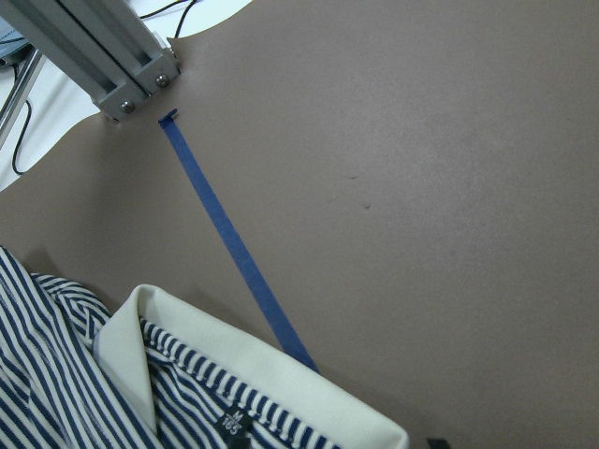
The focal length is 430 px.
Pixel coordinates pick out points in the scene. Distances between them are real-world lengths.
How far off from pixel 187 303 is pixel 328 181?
107 mm

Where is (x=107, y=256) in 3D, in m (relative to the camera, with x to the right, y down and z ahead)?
(-0.128, 0.022, 0.286)

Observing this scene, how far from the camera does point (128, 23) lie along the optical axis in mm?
288

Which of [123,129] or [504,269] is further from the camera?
[123,129]

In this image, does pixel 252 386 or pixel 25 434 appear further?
pixel 25 434

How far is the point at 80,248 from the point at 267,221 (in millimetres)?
141

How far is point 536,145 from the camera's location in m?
0.218

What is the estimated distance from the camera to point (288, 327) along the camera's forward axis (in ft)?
0.728

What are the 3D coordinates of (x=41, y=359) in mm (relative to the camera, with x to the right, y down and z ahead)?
(-144, 76, 239)

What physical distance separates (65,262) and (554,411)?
0.296 meters

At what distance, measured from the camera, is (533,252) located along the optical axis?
0.197m

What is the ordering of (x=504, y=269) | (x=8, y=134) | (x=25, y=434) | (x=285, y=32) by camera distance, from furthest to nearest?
(x=8, y=134)
(x=285, y=32)
(x=25, y=434)
(x=504, y=269)

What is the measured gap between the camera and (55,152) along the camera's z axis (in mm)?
352

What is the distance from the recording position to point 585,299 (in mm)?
182

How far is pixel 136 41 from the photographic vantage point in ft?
0.979

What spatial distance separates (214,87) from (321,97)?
8.9 cm

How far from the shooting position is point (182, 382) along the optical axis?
0.216 meters

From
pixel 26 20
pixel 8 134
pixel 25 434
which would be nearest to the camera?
pixel 25 434

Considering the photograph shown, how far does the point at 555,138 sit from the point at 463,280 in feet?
0.285

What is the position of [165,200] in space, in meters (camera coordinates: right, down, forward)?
(-0.091, -0.015, 0.289)

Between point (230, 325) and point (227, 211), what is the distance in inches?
3.01

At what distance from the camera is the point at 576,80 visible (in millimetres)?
225

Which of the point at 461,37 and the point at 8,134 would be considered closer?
the point at 461,37
